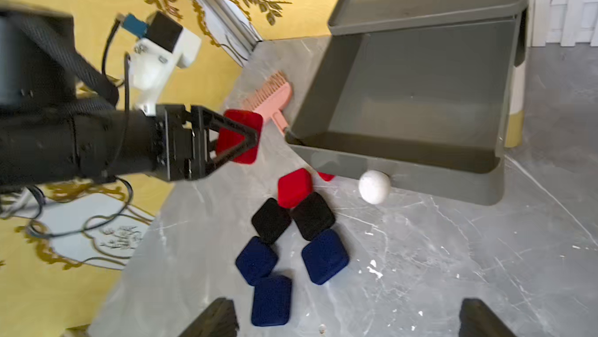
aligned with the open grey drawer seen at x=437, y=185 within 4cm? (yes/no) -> No
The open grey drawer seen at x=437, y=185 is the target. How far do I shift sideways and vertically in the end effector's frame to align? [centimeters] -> 7.4cm right; 4.5cm down
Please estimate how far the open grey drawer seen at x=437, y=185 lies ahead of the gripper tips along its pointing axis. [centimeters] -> Roughly 13.5cm
